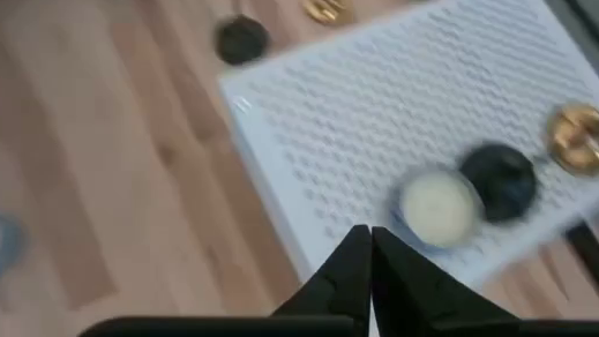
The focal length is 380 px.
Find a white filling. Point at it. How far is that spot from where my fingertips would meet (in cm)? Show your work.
Where the fingertips would meet: at (370, 241), depth ≈ 10.9 cm
White filling: at (439, 203), depth ≈ 25.4 cm
Forward = object depth − fingertip depth = 25.4 − 10.9 = 14.5 cm
Right of the fingertips ≈ 6.0 cm
Down from the fingertips ≈ -0.1 cm
Straight-line distance = √(forward² + right² + down²) = √(14.5² + 6.0² + (-0.1)²) = 15.7 cm
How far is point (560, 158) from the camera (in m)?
0.310
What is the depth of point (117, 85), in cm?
43.2
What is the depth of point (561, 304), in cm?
44.6
